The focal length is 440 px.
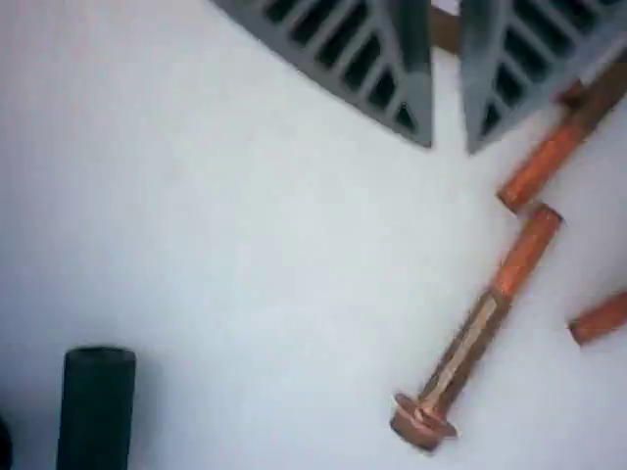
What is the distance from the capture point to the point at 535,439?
0.782ft

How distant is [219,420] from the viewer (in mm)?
267

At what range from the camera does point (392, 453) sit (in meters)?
0.248

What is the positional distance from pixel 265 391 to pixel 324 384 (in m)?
0.036

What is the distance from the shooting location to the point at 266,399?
26.4 centimetres

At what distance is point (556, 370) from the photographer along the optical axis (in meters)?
0.242

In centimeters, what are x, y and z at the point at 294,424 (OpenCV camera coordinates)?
(-1.1, 11.1, 25.9)

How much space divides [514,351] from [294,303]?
127 millimetres

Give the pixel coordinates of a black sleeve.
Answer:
(96, 405)

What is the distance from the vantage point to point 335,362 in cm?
26.0

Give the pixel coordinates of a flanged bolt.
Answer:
(460, 357)

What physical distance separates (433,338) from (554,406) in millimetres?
71

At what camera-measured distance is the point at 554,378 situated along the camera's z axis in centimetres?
24.1

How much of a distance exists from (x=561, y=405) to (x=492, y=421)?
0.037 m

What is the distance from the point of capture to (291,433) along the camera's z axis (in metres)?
0.259

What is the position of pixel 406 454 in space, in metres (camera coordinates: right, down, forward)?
(0.052, 0.122, 0.247)
